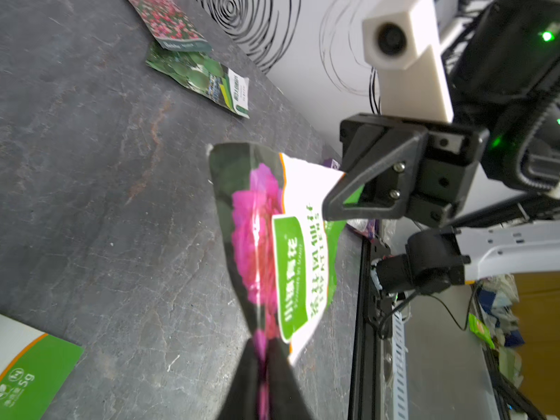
**So how far away from us is the spot at pixel (428,47) in this picture?**
about 14.8 cm

**So how far away from us is the spot at pixel (320,339) in this picture?**
about 34.3 cm

**So how far away from us is the spot at pixel (377,267) in this picture?**
about 47.5 cm

**So how far away from us is the spot at pixel (355,199) in this picture?**
about 18.8 cm

**So how far away from us is the spot at pixel (62,296) in this picture?**
about 18.1 cm

**So how far away from us is the spot at pixel (500,64) in this picture?**
about 18.7 cm

**Find the distance between the spot at pixel (174,201) and the camera.**
about 28.0 cm

